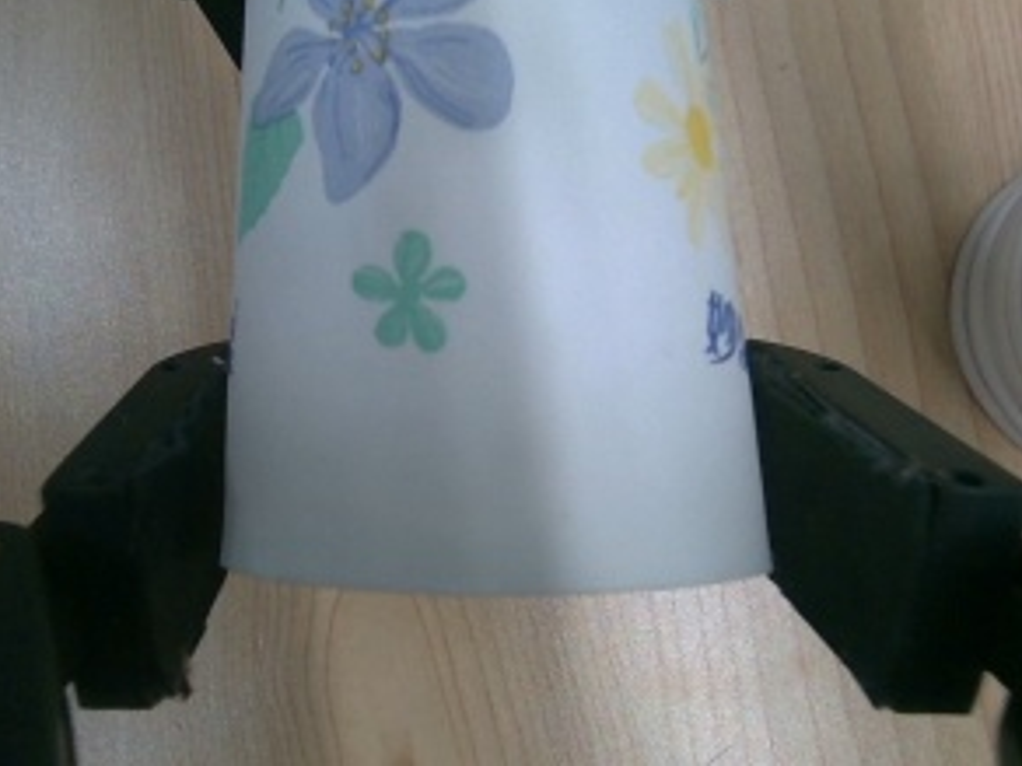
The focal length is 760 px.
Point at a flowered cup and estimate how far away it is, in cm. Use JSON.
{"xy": [491, 442], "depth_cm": 6.6}
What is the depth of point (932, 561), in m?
0.065
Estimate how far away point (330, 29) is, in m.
0.072
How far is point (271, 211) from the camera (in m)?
0.075
